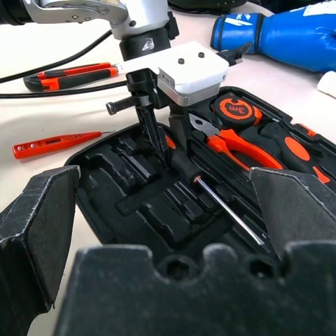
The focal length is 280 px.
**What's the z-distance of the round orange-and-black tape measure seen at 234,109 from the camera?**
Around 36.8cm.

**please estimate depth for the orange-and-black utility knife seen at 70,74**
Around 40.5cm.

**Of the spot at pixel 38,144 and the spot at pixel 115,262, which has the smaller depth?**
The spot at pixel 115,262.

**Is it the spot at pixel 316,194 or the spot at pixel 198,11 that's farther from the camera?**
The spot at pixel 198,11.

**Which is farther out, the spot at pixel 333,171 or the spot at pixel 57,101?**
The spot at pixel 57,101.

